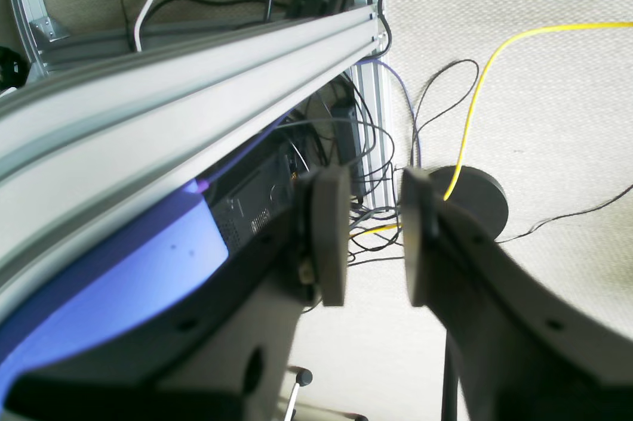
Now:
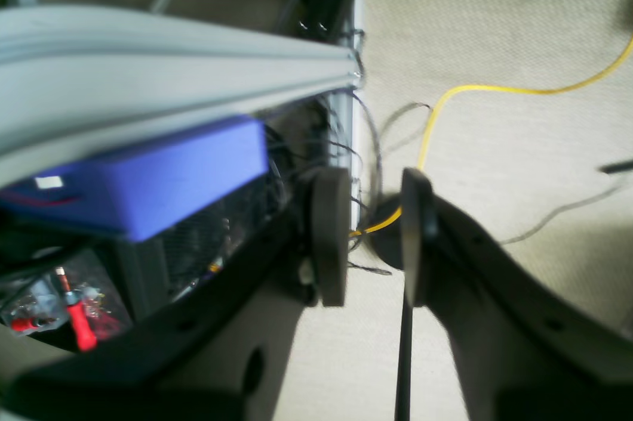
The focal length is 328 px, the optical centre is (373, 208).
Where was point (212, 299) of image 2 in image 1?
on the gripper
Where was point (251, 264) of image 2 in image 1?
on the gripper
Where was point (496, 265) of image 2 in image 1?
on the gripper
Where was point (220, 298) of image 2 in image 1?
on the gripper
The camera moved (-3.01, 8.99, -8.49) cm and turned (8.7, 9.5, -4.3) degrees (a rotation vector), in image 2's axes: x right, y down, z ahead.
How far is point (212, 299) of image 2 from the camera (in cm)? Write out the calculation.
Same point in image 1: it moves with the camera, so can't triangulate
Depth by eye ≈ 6.3 cm
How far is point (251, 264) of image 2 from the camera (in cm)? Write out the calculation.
Same point in image 1: it moves with the camera, so can't triangulate
Depth by eye ≈ 7.4 cm
